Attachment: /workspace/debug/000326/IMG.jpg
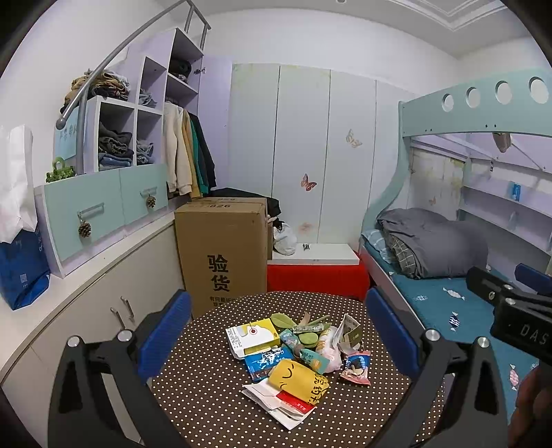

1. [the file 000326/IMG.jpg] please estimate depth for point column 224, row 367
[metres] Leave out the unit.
0.33
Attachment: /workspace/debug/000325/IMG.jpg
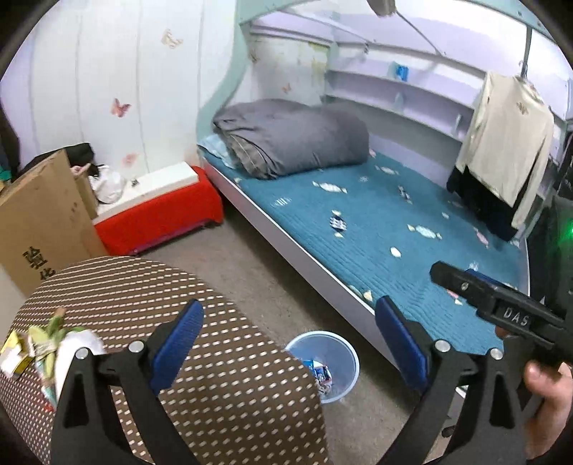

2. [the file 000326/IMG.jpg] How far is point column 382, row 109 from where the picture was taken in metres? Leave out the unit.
1.38
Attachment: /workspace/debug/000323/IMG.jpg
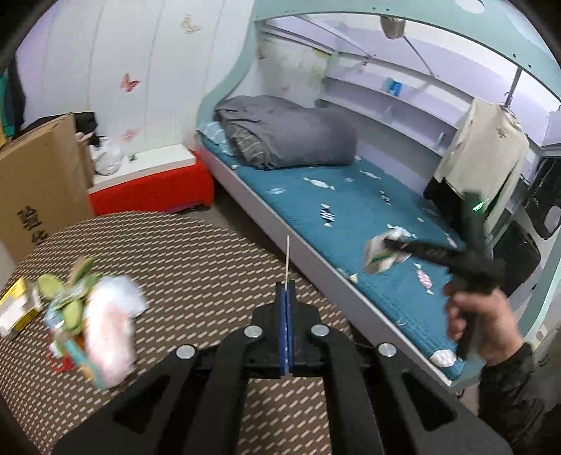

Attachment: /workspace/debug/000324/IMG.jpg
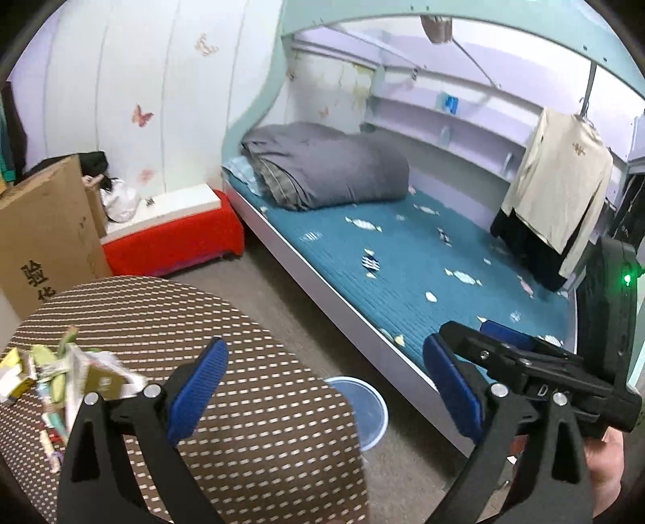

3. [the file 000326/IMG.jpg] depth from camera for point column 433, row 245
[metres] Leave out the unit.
1.09
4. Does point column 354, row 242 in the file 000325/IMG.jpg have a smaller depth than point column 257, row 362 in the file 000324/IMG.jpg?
No
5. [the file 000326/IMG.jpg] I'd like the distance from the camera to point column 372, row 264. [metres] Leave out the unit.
1.47
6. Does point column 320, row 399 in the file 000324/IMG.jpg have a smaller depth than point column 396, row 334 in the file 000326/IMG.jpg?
No
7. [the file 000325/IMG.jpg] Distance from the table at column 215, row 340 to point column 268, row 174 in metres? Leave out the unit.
0.92
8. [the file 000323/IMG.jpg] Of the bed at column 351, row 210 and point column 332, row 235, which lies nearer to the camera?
point column 332, row 235
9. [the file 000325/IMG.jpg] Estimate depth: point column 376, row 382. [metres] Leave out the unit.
0.74
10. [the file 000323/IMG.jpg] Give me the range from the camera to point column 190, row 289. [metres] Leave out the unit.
0.23
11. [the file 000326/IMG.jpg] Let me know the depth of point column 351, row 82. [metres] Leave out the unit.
1.33
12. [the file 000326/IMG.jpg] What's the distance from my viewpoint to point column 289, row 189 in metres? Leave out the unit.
1.63
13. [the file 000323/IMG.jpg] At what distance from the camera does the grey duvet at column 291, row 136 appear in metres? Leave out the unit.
1.09
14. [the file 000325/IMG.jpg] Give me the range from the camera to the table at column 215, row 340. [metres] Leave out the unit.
0.21
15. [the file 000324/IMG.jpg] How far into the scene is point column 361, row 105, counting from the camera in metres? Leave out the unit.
1.67
